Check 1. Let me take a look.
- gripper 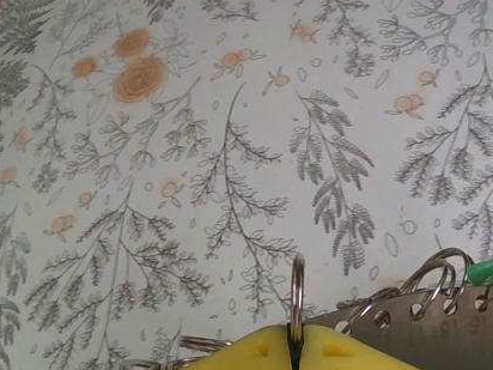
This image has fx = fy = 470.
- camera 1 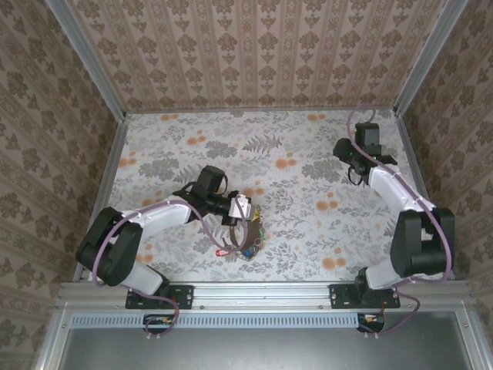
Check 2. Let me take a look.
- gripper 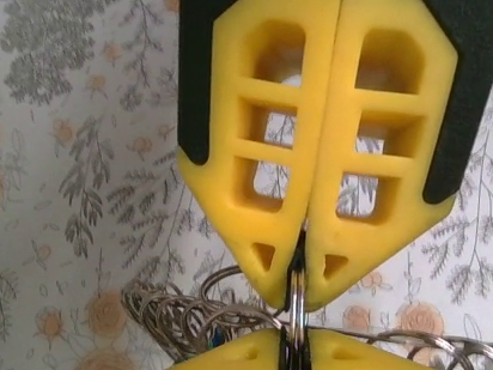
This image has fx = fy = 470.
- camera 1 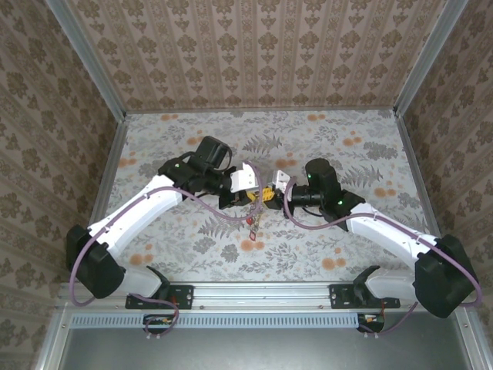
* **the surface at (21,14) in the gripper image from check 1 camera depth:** 42 cm.
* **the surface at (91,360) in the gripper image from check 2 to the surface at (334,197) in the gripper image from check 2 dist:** 27 cm.
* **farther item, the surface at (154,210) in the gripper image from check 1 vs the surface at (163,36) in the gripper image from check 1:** The surface at (163,36) in the gripper image from check 1.
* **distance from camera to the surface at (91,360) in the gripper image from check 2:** 30 cm.
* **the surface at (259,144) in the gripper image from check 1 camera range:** 25 cm.
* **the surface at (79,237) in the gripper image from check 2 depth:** 33 cm.
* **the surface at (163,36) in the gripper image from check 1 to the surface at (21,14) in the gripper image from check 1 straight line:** 17 cm.
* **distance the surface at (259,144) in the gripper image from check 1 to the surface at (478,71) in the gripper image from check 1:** 12 cm.
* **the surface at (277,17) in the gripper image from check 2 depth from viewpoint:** 8 cm.
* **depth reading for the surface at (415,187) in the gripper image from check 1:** 21 cm.
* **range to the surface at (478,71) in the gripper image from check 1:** 23 cm.
